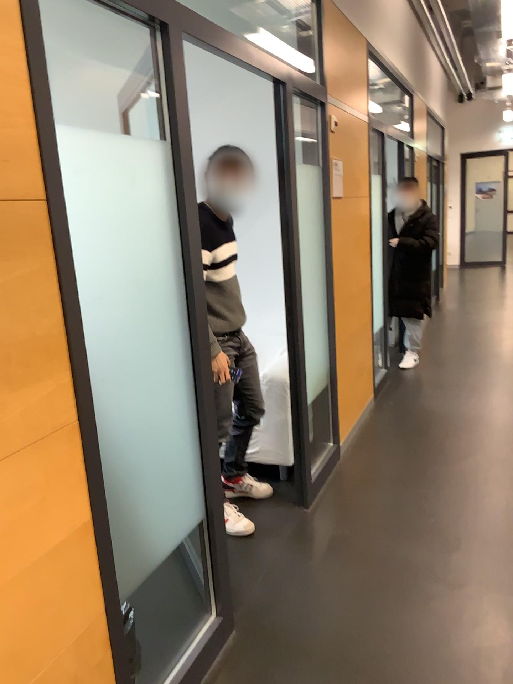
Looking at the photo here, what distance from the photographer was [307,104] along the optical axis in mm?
3092

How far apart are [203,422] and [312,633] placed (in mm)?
878

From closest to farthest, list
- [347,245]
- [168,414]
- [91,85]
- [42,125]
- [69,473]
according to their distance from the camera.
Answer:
[42,125] → [69,473] → [168,414] → [347,245] → [91,85]

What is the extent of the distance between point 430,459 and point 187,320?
214 centimetres

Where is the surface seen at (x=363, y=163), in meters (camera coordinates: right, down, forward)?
(0.78, -1.23, 4.09)

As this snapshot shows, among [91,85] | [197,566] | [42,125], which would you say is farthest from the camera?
[91,85]

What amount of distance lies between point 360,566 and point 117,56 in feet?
12.1

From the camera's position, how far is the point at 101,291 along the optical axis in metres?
1.44

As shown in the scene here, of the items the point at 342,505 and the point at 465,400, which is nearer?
the point at 342,505

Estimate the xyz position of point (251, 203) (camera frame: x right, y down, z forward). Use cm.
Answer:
(-3, -89, 384)

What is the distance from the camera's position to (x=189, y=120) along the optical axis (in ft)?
12.1

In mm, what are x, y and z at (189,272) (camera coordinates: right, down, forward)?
(-208, -196, 1796)

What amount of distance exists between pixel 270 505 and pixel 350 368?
1.22 meters

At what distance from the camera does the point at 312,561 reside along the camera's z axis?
8.14 feet

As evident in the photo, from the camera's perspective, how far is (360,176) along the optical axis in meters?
4.03

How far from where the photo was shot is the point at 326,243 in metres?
3.32

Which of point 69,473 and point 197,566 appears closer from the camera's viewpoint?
point 69,473

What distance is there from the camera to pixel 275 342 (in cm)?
395

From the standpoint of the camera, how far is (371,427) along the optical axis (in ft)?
13.0

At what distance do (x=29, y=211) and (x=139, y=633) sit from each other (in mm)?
1487

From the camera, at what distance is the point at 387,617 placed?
6.96ft

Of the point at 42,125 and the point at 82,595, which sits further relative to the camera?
the point at 82,595

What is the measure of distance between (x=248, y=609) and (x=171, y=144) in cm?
172
